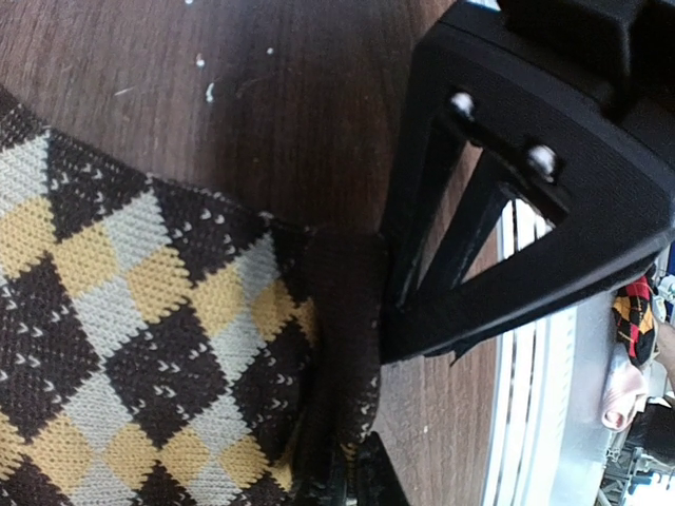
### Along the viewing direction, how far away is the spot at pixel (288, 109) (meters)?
0.091 m

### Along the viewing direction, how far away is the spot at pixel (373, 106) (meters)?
0.111 m

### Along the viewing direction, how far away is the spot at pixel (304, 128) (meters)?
0.094 m

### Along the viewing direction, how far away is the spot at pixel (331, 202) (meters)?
0.100 m

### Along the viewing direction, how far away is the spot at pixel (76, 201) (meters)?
0.054 m

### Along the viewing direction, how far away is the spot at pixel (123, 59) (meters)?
0.062 m

